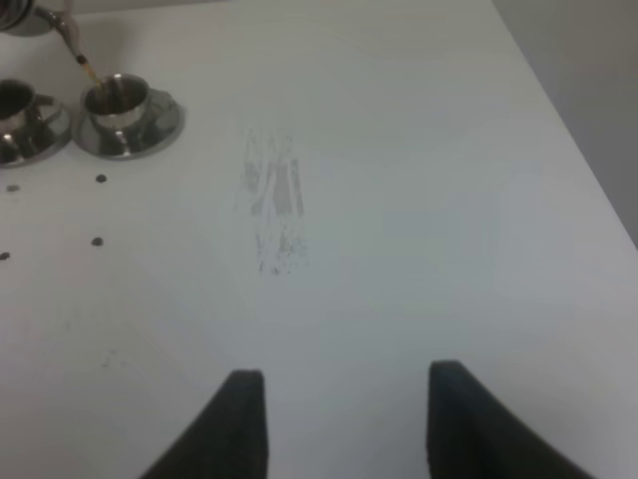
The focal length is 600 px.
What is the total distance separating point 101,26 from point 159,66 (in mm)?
108

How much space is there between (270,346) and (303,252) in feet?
0.271

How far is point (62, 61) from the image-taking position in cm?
61.9

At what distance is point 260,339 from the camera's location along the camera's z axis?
0.401m

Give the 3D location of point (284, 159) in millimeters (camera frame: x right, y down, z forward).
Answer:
(-28, -73, 518)

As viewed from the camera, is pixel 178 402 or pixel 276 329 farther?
pixel 276 329

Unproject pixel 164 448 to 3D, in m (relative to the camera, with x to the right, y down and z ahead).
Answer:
(-0.089, 0.120, 0.355)

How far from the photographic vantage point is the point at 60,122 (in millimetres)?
536

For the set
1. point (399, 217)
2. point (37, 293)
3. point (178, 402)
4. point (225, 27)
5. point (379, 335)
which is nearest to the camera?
point (178, 402)

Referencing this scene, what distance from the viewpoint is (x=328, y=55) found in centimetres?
61.9

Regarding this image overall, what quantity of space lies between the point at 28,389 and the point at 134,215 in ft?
0.507

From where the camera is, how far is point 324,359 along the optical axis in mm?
391

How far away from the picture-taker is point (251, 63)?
61.2 centimetres

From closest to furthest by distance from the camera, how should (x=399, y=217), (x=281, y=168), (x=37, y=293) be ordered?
1. (x=37, y=293)
2. (x=399, y=217)
3. (x=281, y=168)

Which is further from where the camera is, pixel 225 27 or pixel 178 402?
pixel 225 27

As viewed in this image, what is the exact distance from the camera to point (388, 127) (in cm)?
54.3

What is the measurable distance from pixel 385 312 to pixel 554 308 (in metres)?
0.116

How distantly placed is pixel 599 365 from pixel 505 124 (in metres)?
0.241

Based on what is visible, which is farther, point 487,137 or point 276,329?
point 487,137

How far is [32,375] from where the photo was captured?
15.19 inches

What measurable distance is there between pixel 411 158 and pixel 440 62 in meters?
0.146

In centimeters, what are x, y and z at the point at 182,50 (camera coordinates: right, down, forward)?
(-13.9, -20.1, 62.9)

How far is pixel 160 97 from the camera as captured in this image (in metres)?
0.543
